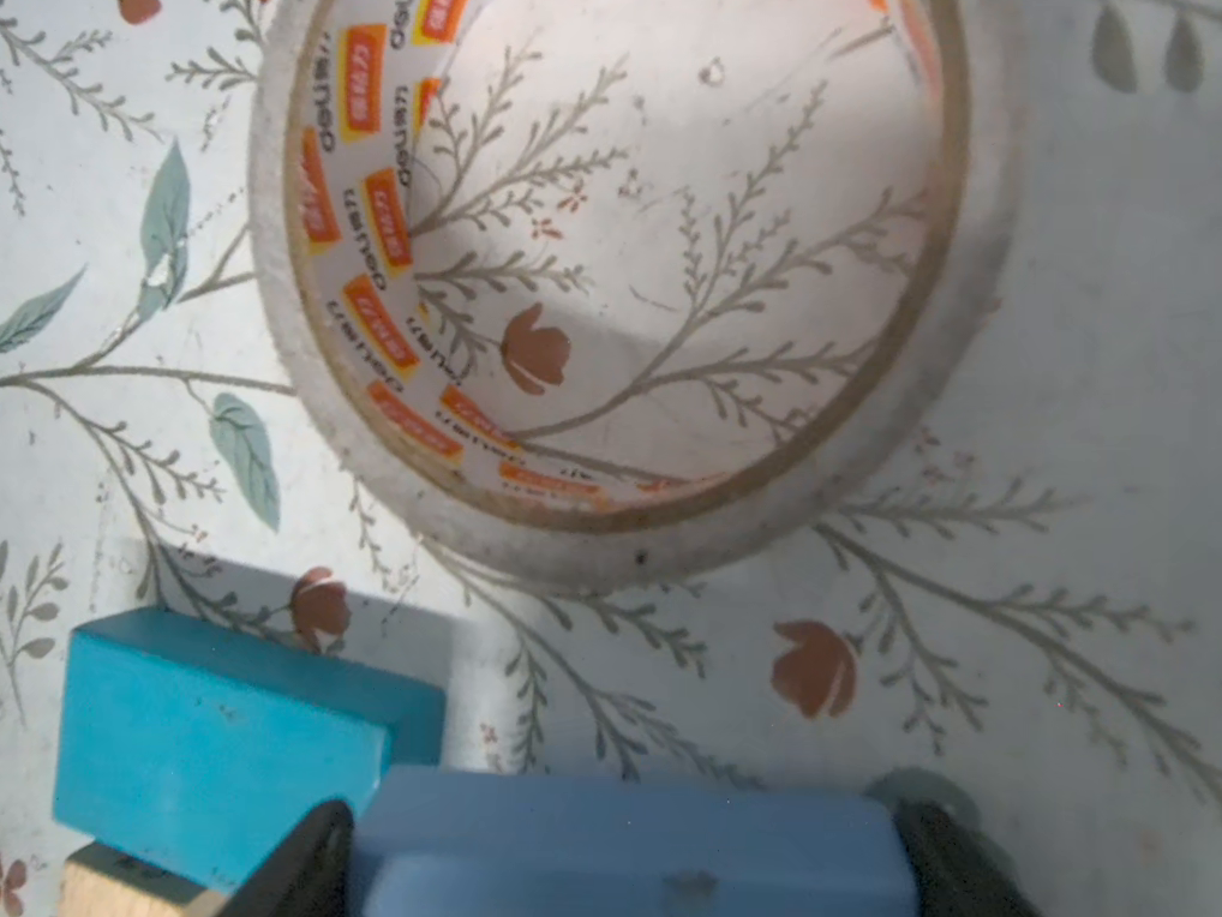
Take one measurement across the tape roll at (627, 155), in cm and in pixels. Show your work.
Actual span ≈ 9.0 cm
Edge pixels: (251, 206), (1010, 79)
Span in pixels = √((1010 - 251)² + (206 - 79)²) = 770 px
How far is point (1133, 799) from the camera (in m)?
0.096
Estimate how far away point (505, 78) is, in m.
0.121
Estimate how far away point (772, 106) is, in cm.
11.0
